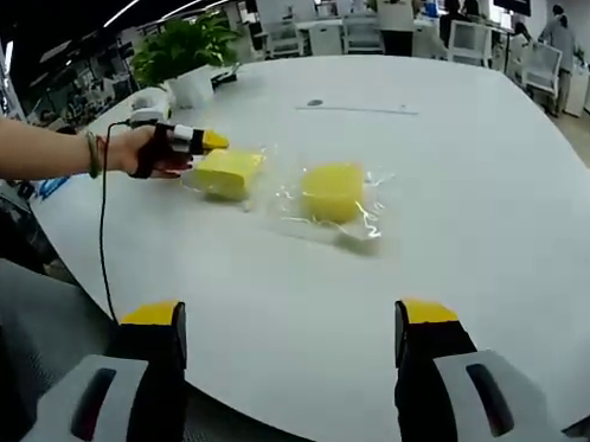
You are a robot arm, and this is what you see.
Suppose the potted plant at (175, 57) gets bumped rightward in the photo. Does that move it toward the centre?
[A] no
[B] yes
B
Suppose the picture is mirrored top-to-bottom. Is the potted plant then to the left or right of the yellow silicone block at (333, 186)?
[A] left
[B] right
A
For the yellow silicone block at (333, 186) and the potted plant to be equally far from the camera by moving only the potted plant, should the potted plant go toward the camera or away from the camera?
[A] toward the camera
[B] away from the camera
A
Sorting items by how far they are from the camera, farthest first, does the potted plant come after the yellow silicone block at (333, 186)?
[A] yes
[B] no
B
